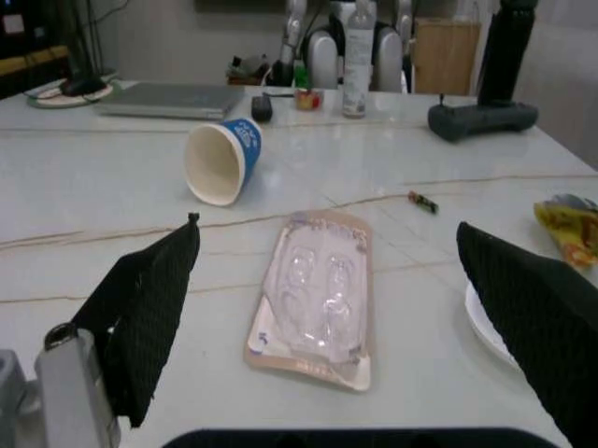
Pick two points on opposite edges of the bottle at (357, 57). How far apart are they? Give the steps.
Actual span ≈ 5.4 cm
Endpoints: (345, 57), (371, 59)
Apparent span = √((371 − 345)² + (59 − 57)²) = 26 px
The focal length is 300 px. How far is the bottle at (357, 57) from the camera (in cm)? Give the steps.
Distance = focal length × actual span ÷ apparent span = 300 × 5.4 ÷ 26 = 62.3 cm
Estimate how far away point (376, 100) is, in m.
0.765
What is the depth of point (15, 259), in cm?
34.5
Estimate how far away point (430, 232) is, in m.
0.378
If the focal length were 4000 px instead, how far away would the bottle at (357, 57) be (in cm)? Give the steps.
Distance = focal length × actual span ÷ apparent span = 4000 × 5.4 ÷ 26 = 830.8 cm
